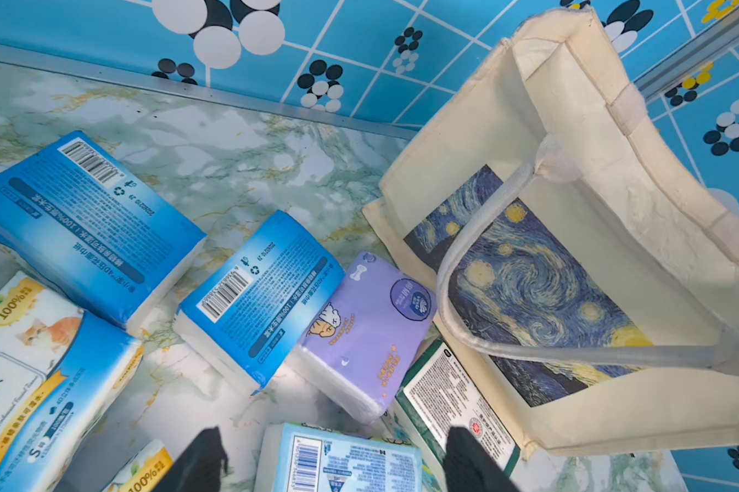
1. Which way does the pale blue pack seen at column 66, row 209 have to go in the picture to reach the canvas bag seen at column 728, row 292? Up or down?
Down.
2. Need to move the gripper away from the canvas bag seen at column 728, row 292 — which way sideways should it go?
Left.
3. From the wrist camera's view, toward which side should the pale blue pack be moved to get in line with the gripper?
Right.
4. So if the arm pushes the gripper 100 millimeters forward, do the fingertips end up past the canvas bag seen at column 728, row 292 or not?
No.
